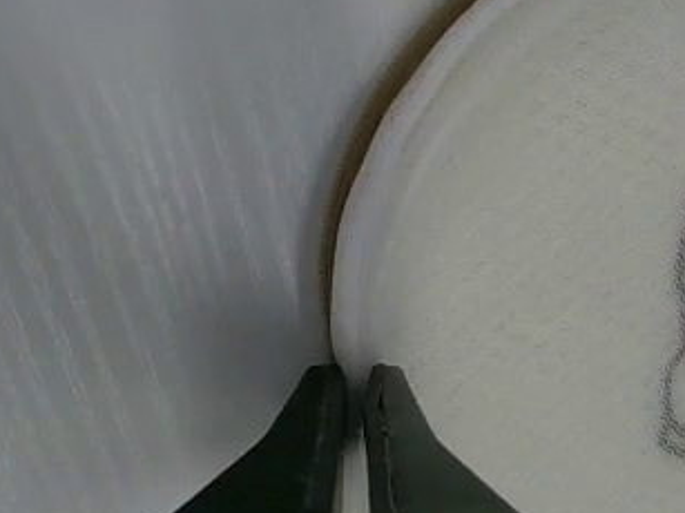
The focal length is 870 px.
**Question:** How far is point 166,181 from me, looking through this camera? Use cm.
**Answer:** Around 13.5 cm.

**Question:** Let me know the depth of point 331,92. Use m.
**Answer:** Depth: 0.137 m.

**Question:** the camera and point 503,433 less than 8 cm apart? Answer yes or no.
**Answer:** no

